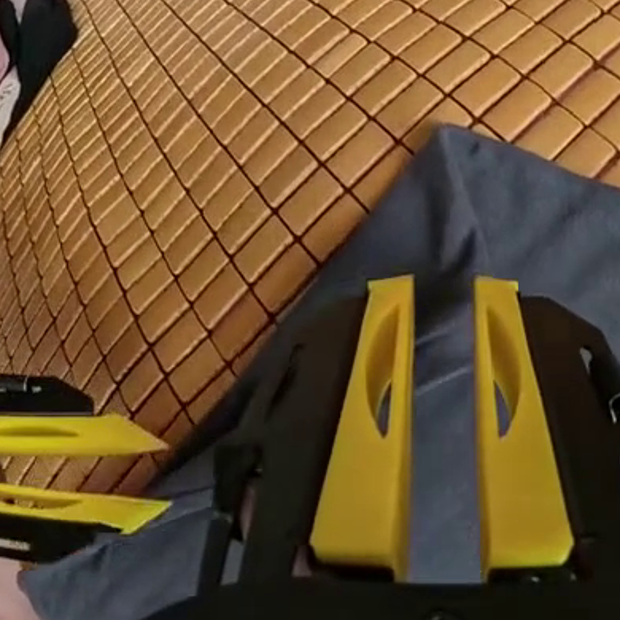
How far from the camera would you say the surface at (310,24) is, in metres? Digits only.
0.263
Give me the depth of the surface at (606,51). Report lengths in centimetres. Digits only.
17.4
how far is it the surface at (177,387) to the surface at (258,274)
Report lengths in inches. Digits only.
3.1
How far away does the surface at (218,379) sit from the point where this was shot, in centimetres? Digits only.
23.9
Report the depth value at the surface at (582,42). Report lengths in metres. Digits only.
0.179
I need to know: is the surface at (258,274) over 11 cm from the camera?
yep
